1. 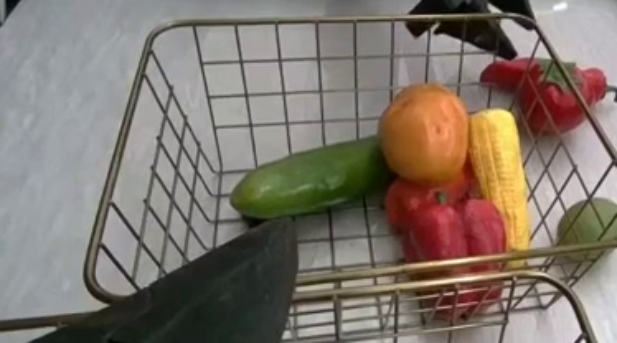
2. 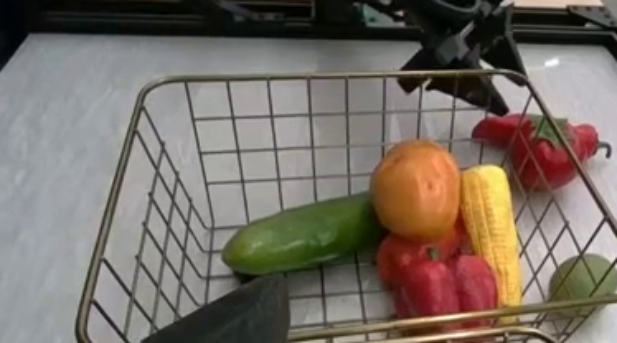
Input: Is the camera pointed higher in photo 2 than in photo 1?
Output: Yes.
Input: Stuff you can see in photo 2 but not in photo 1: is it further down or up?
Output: Up.
